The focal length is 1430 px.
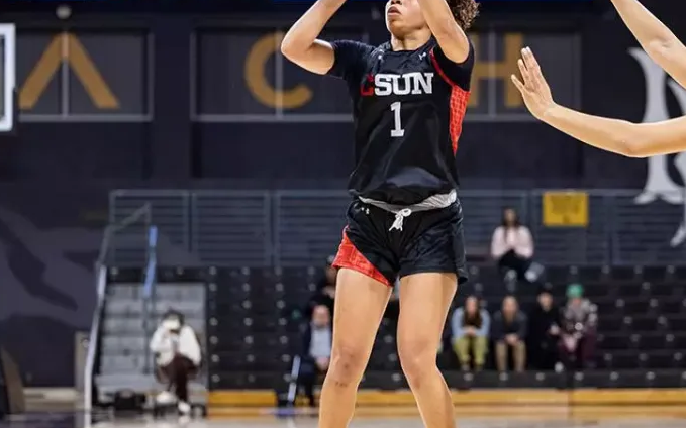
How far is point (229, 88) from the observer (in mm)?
24802

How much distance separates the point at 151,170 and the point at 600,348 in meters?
8.62

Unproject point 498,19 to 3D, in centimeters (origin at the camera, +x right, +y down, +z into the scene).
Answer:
(265, -331, 2417)

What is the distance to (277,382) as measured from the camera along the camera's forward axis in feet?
62.4

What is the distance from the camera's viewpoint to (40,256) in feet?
79.5

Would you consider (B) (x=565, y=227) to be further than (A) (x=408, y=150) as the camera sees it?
Yes

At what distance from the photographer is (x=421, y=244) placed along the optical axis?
5321 millimetres

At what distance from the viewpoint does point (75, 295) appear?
2423 cm

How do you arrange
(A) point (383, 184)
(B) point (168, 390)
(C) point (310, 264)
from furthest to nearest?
(C) point (310, 264)
(B) point (168, 390)
(A) point (383, 184)

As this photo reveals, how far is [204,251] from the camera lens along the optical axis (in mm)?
22530

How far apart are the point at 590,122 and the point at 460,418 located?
1210cm

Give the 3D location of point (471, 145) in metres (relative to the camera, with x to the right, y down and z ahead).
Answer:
(2.24, -1.19, 24.83)

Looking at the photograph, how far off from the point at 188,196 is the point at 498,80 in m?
6.04

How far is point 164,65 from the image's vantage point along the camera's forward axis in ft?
80.1

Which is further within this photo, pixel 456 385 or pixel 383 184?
pixel 456 385

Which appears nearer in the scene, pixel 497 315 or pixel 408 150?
pixel 408 150

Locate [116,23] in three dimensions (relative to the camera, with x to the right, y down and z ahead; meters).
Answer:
(-3.88, -3.27, 24.58)

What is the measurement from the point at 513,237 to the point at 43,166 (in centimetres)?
882

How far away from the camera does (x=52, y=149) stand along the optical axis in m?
24.7

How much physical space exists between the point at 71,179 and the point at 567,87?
8.70 m

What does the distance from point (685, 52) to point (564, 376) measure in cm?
1373

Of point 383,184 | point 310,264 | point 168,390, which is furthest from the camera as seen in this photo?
point 310,264

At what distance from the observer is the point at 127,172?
2466 centimetres
